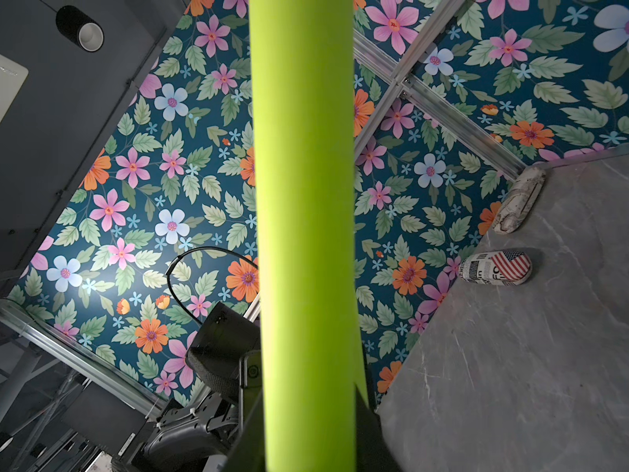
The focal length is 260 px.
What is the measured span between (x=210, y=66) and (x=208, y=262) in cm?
48.4

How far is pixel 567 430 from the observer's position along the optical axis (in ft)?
1.162

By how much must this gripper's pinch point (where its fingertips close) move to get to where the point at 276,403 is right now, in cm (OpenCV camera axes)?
(-0.4, -1.6, -4.0)

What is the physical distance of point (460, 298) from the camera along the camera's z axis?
0.650m

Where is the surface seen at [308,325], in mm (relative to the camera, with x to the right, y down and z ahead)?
(-1, 16, 53)

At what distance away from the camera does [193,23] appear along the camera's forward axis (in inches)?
26.03

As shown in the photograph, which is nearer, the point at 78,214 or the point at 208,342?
the point at 208,342

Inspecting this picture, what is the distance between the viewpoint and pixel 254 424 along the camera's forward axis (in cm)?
6.6

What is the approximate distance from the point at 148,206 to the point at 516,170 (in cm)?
99.6

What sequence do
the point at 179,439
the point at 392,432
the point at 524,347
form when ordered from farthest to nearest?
the point at 392,432
the point at 524,347
the point at 179,439

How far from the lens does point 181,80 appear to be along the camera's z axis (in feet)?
2.194

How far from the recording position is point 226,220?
2.316ft

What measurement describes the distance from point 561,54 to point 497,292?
0.408 metres

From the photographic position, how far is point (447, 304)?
2.218ft

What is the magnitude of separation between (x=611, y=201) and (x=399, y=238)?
39.5 cm

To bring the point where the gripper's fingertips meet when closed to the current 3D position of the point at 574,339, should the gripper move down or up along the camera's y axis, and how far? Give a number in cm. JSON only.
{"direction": "down", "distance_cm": 9.1}

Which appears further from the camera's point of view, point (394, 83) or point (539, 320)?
point (394, 83)

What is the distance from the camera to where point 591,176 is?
0.525 m

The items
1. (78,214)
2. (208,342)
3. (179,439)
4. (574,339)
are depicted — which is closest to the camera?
(208,342)

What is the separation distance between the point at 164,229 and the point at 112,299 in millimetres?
224

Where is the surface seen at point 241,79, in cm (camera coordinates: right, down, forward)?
(-19.3, -38.8, 68.3)

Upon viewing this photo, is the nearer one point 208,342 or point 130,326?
point 208,342

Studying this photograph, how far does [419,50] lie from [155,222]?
74.4 centimetres

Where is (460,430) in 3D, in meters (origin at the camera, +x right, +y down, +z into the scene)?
(0.248, 0.311, 0.473)

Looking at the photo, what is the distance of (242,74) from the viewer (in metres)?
0.683

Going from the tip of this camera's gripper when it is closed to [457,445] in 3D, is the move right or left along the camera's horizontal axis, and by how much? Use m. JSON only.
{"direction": "right", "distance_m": 0.242}

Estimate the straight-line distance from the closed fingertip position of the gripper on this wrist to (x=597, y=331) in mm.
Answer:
492
